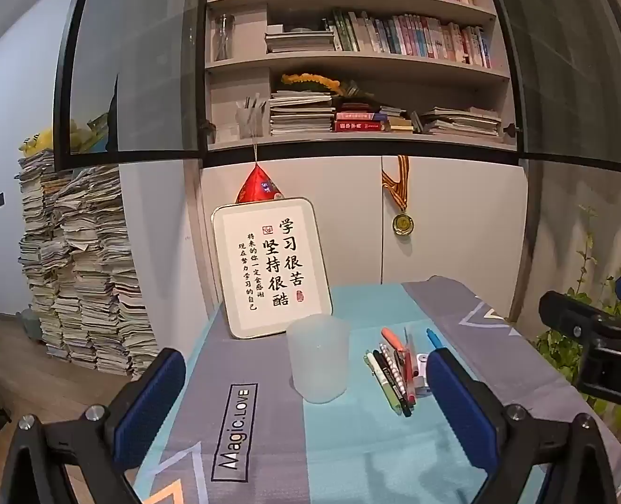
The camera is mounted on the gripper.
**Question:** I need to know if the spot at pixel (x=404, y=402) is closer than 10 in to the camera.
A: Yes
B: No
**Answer:** B

**Question:** Given the spot at pixel (x=466, y=484) and the spot at pixel (x=228, y=93), return the one closer to the camera.
A: the spot at pixel (x=466, y=484)
B: the spot at pixel (x=228, y=93)
**Answer:** A

**Question:** More than 70 in between the camera and the spot at pixel (x=269, y=174)?
A: Yes
B: No
**Answer:** B

**Question:** Check: the spot at pixel (x=231, y=153) nearer than 20 in to camera?
A: Yes
B: No
**Answer:** B

**Question:** Check: the spot at pixel (x=259, y=417) nearer than 5.2 in to camera?
A: No
B: Yes
**Answer:** A

**Question:** Depth of the spot at pixel (x=309, y=283) from the viewer?
A: 21 in
B: 35 in
C: 58 in
D: 98 in
**Answer:** A

